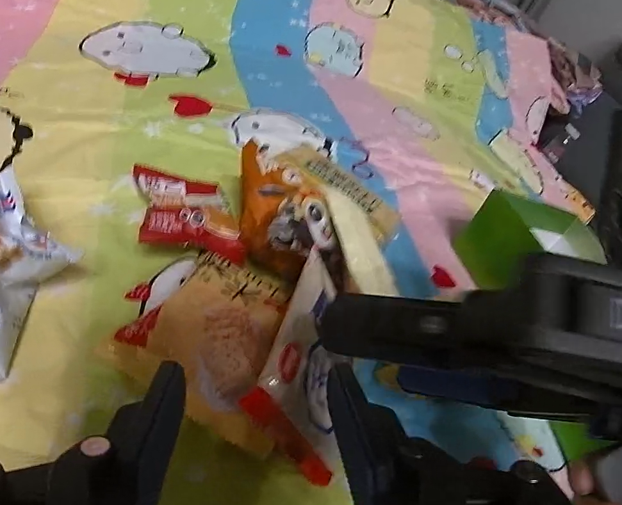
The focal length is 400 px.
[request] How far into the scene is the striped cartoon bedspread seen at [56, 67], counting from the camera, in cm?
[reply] 28.6 cm.
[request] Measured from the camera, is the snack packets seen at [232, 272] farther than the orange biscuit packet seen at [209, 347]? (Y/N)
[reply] Y.
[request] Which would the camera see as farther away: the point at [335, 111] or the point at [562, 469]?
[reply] The point at [335, 111] is deeper.
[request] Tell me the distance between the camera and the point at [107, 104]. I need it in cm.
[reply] I'd estimate 27.7 cm.
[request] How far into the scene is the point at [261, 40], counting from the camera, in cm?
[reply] That's 49.9 cm.
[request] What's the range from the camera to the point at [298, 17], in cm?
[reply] Close to 51.6 cm.
